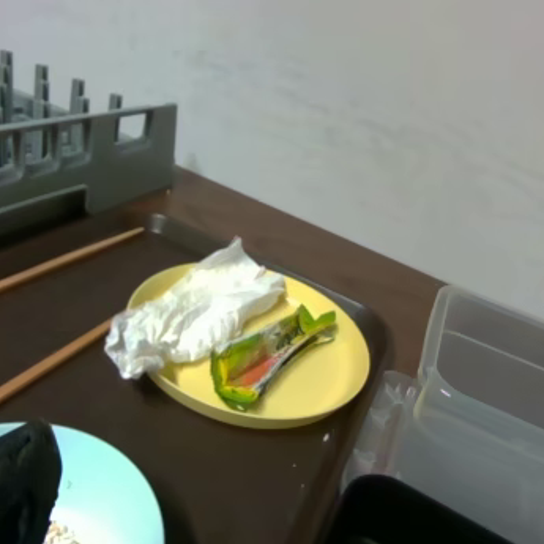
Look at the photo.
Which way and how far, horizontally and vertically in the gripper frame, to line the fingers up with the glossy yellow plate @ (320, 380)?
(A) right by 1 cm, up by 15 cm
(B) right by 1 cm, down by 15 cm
(B)

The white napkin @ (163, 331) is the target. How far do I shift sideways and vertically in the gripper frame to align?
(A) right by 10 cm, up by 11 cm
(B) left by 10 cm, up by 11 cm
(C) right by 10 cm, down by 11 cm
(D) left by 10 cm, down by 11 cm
(D)

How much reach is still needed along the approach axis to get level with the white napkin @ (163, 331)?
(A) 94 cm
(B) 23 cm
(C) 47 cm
(B)

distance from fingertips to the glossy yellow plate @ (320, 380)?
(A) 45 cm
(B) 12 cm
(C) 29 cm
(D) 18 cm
(C)

